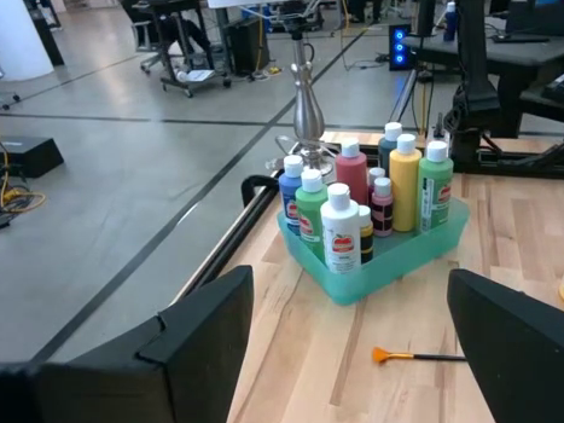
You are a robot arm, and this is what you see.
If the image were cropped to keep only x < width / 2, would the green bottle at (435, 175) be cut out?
yes
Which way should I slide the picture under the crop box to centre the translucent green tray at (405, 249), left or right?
left
